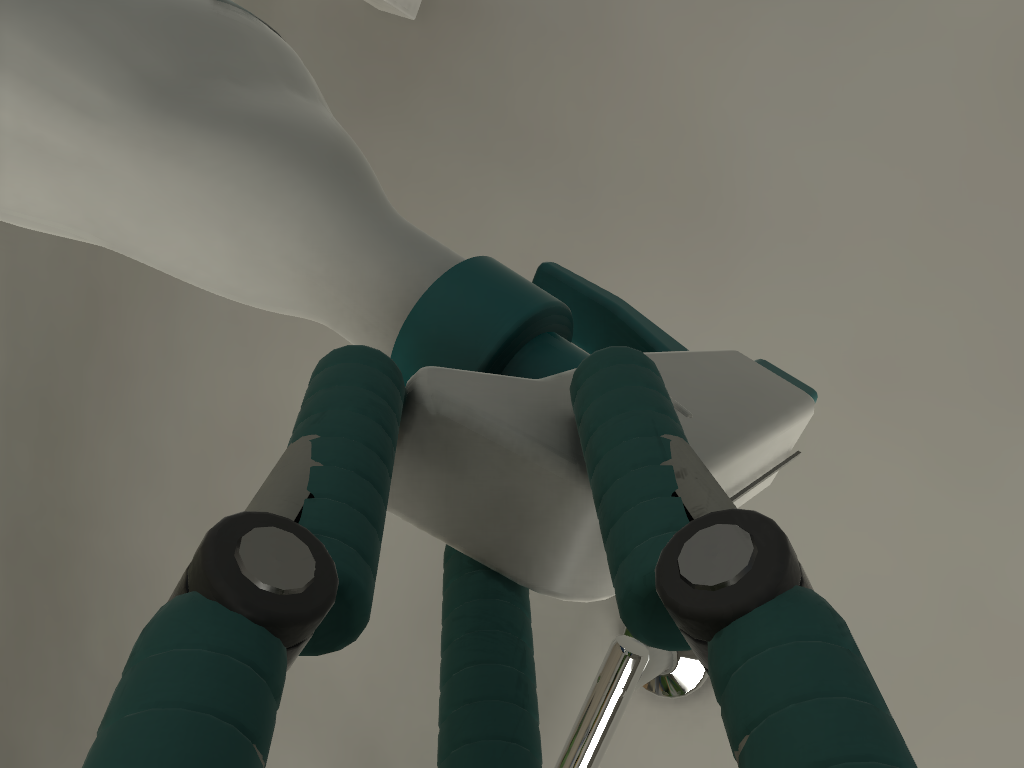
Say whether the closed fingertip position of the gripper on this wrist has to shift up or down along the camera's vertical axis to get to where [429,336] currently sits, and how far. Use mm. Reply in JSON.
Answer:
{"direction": "up", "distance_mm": 24}

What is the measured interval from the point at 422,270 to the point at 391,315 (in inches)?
0.40

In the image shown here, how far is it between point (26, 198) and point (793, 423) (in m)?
0.16

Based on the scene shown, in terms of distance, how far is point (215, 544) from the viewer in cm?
8.2

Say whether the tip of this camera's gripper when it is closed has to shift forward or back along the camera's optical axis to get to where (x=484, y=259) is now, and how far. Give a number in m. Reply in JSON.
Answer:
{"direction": "forward", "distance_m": 0.036}

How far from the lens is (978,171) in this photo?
392 mm

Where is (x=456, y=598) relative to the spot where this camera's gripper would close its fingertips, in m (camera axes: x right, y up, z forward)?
(-0.005, -0.017, 0.005)

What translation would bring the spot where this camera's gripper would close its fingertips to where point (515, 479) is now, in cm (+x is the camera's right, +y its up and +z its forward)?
(0.4, 0.2, -0.2)

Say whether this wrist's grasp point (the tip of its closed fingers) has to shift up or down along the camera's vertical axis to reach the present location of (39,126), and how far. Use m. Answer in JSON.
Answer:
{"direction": "up", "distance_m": 0.065}

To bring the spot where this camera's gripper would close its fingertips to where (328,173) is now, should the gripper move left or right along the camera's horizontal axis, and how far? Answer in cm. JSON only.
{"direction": "left", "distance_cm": 3.3}

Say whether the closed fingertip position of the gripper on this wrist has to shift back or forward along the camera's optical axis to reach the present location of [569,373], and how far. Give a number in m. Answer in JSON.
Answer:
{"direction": "forward", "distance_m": 0.019}

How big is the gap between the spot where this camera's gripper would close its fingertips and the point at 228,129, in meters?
0.10

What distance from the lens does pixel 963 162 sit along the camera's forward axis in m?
0.40

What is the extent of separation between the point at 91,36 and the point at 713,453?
0.15 meters

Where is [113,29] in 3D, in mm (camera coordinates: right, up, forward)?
(-82, 73, 182)

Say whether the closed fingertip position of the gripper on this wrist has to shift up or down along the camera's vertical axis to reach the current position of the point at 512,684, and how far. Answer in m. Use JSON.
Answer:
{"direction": "down", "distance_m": 0.026}

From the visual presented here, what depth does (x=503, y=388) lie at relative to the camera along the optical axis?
0.444 ft

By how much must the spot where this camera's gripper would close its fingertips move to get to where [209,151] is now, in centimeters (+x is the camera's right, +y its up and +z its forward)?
(-5.5, 6.0, 4.2)

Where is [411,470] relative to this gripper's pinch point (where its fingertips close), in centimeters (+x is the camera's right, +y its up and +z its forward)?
(-1.2, 0.2, 0.4)

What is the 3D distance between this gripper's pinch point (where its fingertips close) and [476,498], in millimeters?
3
